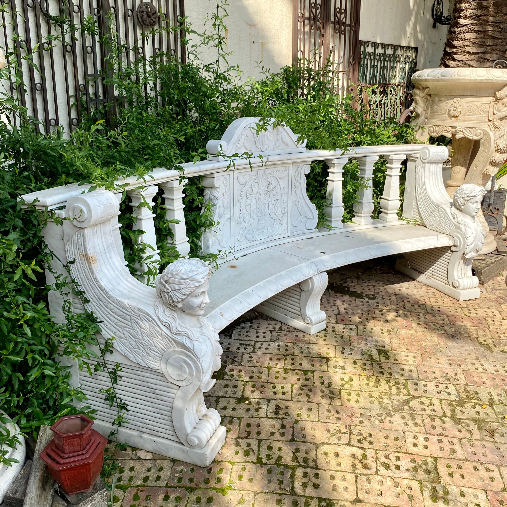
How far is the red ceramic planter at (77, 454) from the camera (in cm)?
215.4
